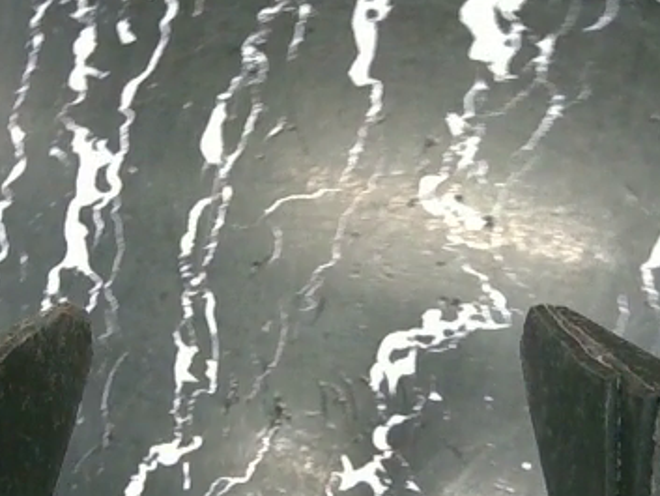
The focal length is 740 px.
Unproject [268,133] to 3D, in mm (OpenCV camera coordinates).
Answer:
(-27, -50, 324)

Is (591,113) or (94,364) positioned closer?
(591,113)

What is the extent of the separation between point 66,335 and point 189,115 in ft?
0.682

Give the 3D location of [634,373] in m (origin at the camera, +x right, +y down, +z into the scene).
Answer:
(0.042, 0.017, 0.101)

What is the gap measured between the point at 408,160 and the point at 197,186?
3.69 inches

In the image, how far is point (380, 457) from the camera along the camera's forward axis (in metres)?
0.312

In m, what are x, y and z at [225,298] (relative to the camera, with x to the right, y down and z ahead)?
(-0.046, 0.022, 0.323)

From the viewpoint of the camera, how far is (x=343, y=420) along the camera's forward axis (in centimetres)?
31.5

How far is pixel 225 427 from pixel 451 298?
0.369ft

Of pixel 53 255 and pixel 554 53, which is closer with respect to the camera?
pixel 554 53

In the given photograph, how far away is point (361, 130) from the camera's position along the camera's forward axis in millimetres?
319

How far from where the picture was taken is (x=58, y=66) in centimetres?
33.7

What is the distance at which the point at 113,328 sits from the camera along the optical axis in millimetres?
328

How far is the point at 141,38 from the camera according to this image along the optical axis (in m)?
0.333

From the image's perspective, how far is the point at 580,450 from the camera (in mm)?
115

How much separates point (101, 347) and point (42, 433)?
0.211 metres

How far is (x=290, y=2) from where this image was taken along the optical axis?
326 mm

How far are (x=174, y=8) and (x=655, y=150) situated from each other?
0.720 ft

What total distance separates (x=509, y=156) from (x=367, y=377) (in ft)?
0.367

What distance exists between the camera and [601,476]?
108mm
